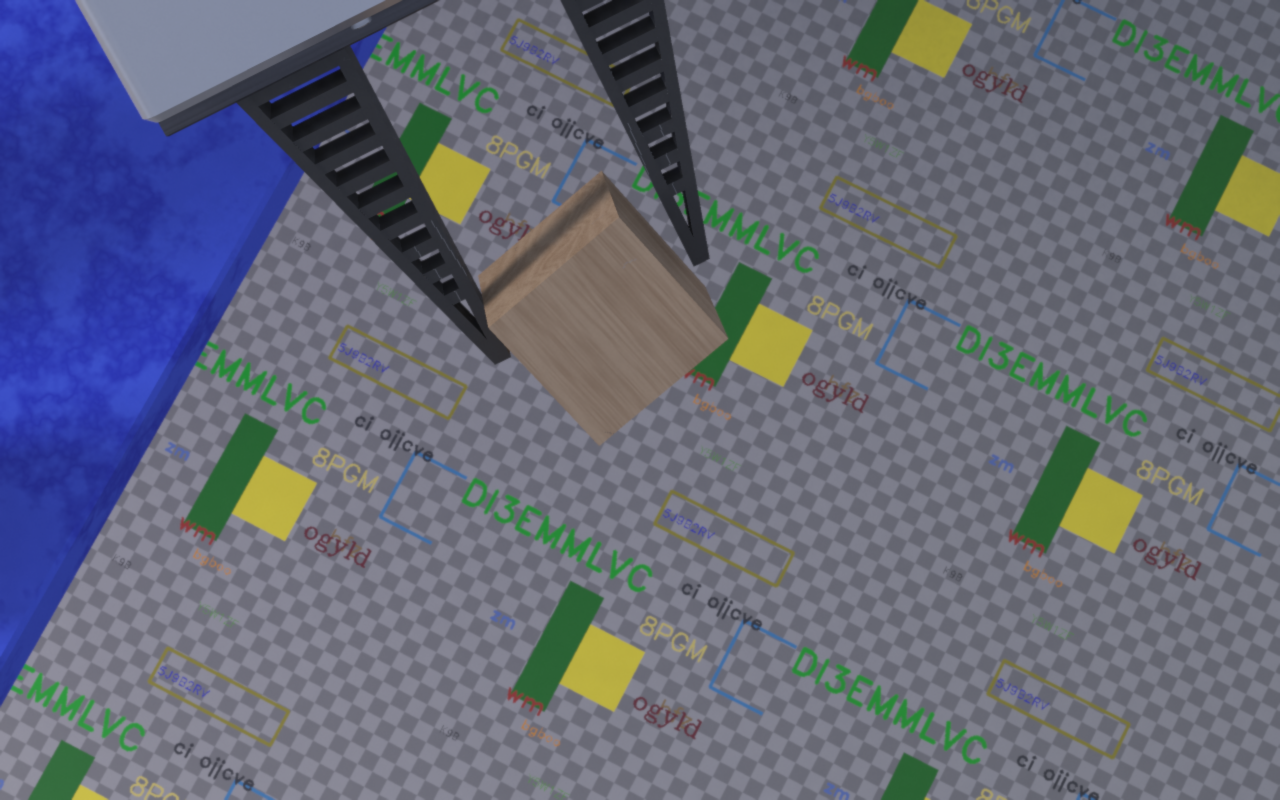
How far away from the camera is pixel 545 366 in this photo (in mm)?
650

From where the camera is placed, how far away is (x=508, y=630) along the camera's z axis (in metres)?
1.663

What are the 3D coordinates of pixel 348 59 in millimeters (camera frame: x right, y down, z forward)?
(-64, -75, 632)

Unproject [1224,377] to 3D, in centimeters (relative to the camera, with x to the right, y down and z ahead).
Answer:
(34.5, -1.3, 169.8)

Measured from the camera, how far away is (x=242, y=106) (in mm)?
633

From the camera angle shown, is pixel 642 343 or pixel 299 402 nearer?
pixel 642 343

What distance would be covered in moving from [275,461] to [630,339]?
3.468 feet

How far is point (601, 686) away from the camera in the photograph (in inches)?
65.20

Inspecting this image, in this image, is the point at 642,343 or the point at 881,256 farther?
the point at 881,256

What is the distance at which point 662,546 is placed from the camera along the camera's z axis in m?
1.674

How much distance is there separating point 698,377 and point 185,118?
1074 mm

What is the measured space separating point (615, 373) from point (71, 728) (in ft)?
3.495

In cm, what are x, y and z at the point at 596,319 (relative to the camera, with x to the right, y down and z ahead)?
(-1.0, -1.8, 64.7)

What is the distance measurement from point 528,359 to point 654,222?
1.073m

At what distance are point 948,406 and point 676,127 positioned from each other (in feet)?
3.482

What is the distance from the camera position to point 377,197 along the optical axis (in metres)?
0.647

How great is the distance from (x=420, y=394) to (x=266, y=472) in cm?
10.1

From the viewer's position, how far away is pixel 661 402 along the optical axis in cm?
169.3

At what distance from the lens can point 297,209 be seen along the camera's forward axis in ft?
5.636

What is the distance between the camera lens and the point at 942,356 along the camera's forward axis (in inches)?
66.93

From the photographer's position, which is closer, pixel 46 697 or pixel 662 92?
pixel 662 92
